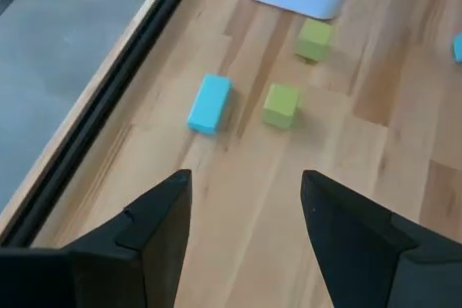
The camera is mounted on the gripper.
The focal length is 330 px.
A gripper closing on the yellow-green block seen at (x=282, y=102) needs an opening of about 1 inch.
